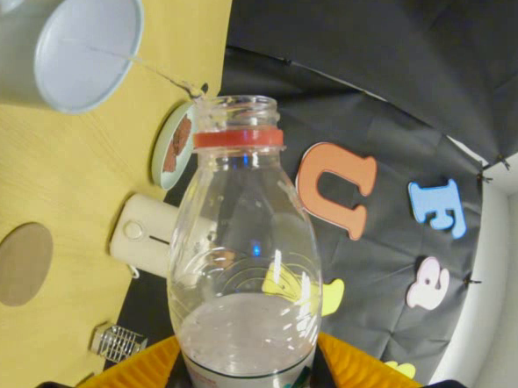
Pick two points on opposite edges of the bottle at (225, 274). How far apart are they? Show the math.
Actual span ≈ 5.3 cm
Edges: (168, 278), (320, 269)
Apparent span = √((320 − 168)² + (278 − 269)²) = 152 px
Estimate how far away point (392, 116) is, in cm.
108.6
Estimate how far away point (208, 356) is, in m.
0.092
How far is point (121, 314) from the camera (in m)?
0.691
